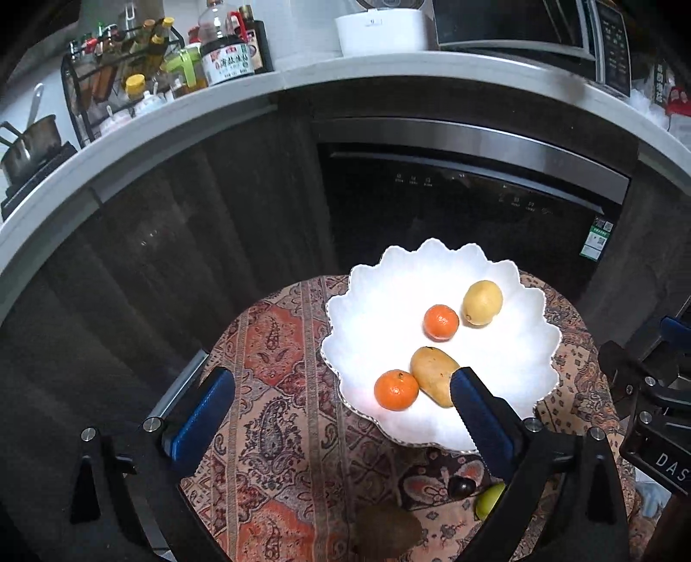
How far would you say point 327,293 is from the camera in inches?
16.63

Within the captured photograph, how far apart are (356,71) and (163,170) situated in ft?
1.060

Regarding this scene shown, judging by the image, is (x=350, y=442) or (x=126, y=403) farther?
(x=126, y=403)

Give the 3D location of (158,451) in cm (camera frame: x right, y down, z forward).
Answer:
(-5.3, 4.5, 5.3)

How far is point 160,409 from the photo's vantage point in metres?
0.366

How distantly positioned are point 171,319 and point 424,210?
0.490m

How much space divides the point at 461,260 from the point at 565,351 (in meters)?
0.215

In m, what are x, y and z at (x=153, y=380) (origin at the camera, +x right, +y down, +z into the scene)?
(-0.320, 0.146, 0.349)

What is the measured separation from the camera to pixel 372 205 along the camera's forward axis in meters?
0.527

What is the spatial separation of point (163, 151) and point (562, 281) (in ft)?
2.357

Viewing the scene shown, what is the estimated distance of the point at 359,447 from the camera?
25.7 centimetres

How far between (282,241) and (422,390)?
0.419 metres

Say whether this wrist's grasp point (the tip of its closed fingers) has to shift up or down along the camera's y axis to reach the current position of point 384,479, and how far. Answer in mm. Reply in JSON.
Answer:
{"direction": "down", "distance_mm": 161}

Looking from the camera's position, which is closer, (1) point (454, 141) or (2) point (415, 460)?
(2) point (415, 460)

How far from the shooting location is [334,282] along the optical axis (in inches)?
17.20

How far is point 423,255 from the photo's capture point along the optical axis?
36.8 cm

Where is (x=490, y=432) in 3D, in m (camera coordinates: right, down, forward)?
(0.049, 0.046, 0.069)

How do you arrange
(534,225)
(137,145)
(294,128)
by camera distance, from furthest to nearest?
(294,128)
(534,225)
(137,145)

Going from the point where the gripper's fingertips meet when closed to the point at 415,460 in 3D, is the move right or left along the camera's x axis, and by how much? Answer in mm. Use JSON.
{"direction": "right", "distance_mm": 79}

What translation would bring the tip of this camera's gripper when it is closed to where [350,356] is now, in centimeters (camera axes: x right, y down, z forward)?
(1.0, 3.7, 16.9)

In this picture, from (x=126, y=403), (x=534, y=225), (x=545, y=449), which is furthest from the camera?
(x=534, y=225)

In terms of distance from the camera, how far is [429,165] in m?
0.401

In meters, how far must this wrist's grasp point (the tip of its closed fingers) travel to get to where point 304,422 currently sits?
0.197

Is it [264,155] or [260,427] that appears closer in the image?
[260,427]

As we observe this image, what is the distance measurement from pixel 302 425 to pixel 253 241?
0.348 metres

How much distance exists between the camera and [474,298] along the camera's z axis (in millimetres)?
308

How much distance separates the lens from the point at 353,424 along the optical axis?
0.914 ft
